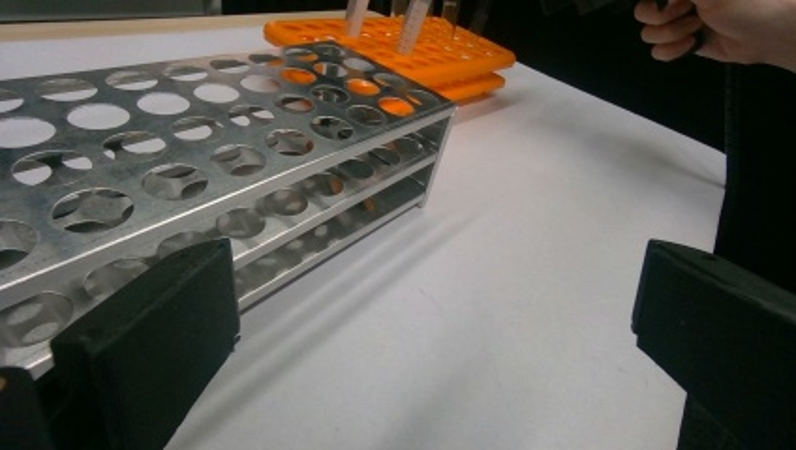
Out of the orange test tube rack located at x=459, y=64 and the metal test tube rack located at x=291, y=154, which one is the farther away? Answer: It would be the orange test tube rack.
